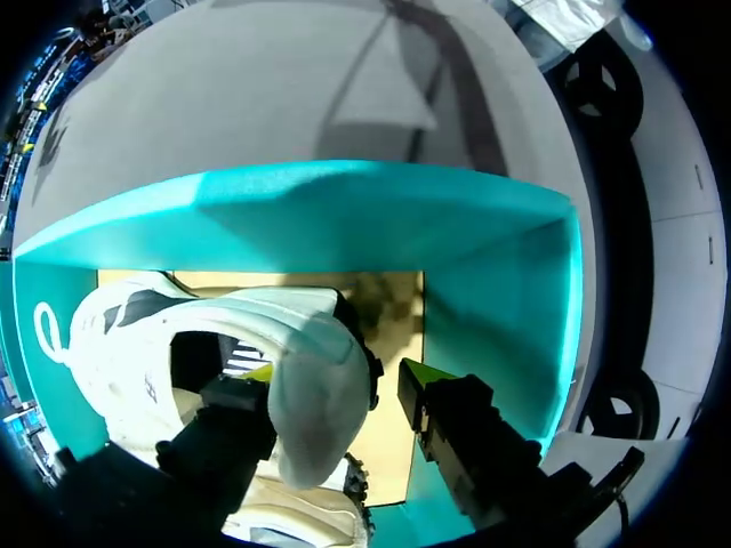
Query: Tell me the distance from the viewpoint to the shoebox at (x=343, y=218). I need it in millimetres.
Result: 62 mm.
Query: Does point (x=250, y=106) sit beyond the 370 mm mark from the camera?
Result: No.
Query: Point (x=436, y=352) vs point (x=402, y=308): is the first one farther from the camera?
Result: No.
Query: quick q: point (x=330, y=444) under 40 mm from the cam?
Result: No.
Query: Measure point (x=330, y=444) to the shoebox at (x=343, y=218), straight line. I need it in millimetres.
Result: 71 mm.
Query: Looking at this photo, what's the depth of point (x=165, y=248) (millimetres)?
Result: 81 mm.
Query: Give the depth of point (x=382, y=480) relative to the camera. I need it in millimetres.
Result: 179 mm.
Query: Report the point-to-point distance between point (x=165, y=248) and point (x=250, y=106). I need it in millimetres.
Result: 184 mm.
